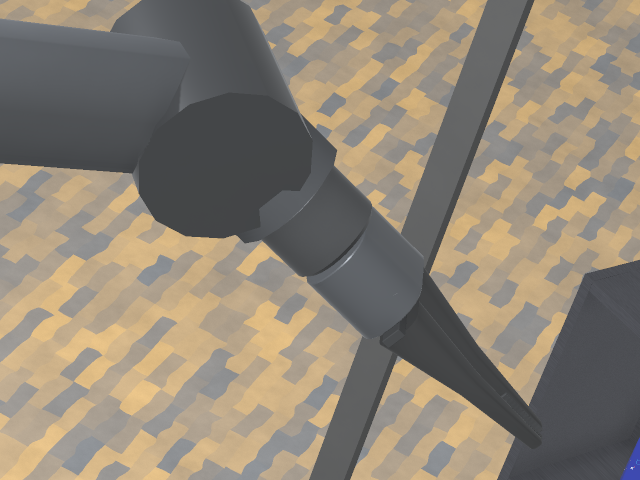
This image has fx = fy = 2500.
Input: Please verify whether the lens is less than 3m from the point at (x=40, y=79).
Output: Yes
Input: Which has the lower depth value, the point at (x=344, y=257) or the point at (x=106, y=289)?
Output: The point at (x=344, y=257)
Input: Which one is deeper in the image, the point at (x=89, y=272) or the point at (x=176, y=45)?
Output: The point at (x=89, y=272)
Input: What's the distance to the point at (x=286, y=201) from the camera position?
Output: 1.4m
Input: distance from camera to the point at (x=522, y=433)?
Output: 1.5m
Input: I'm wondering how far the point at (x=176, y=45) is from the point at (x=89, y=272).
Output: 2.1m
